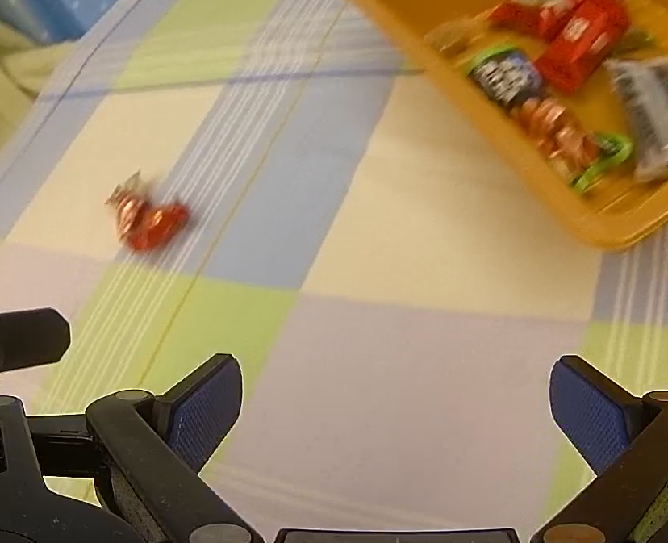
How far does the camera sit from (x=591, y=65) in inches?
12.25

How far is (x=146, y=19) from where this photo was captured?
1.949ft

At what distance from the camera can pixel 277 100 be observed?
0.423 metres

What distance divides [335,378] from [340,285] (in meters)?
0.052

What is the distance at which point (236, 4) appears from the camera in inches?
21.13

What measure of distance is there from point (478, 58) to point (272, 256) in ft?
0.546

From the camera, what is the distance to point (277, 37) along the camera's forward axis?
0.467m

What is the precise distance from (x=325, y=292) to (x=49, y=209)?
0.900 ft

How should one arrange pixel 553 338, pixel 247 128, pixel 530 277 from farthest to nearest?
pixel 247 128 > pixel 530 277 > pixel 553 338

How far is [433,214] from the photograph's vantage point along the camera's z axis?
31.3 centimetres

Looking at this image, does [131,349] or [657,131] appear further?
[131,349]

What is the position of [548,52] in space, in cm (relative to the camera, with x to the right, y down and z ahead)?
(12.5, -12.9, 32.5)

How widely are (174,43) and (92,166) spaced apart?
154mm

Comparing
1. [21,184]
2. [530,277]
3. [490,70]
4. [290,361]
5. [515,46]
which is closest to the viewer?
[530,277]

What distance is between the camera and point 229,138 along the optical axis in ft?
1.365

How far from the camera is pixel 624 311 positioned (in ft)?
0.799

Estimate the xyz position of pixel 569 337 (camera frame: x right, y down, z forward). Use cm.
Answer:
(10.1, 3.0, 24.7)

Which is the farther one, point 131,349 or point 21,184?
point 21,184

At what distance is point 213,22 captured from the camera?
52.9 cm

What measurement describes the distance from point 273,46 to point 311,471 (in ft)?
1.119

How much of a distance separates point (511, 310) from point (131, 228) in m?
0.247

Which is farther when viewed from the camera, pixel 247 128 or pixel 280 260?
pixel 247 128

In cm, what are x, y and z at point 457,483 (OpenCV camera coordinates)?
(4.8, 8.6, 23.0)
